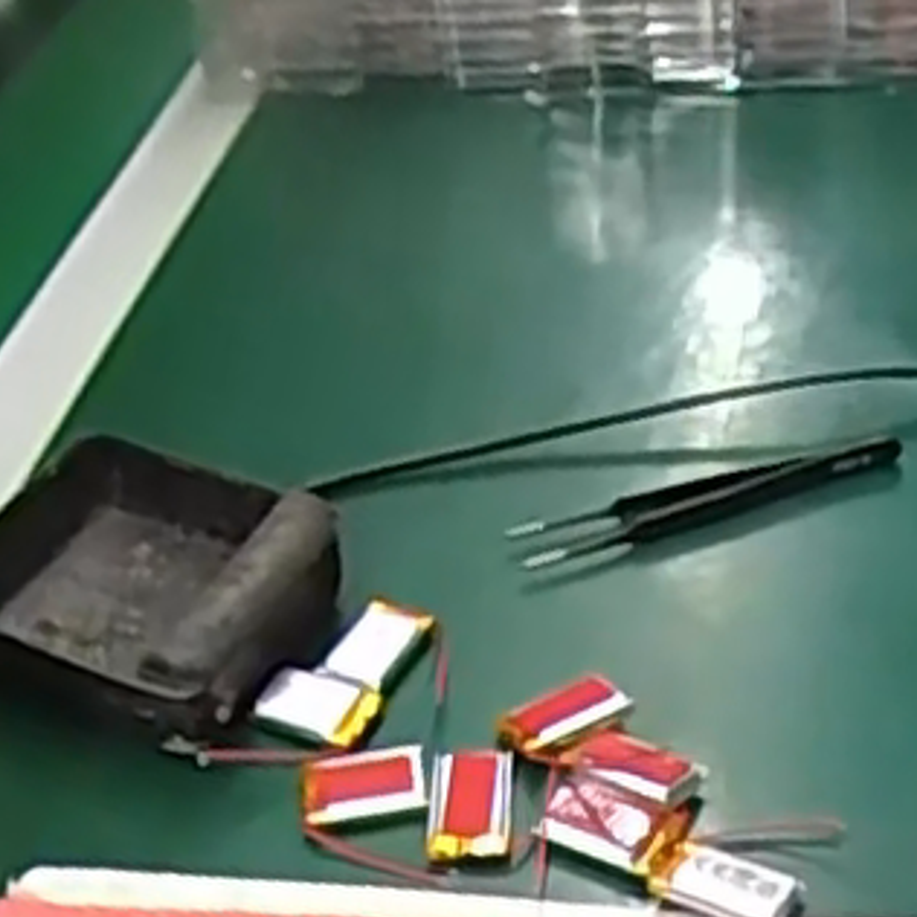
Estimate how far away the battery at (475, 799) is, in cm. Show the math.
Opposite edges: (469, 748), (469, 860)
Real size: about 2.8 cm
Apparent size = 860 - 748 = 112 px
Focal length: about 1770 px
Distance from the camera = focal length * real size / apparent size = 1770 * 2.8 / 112 = 44.2 cm
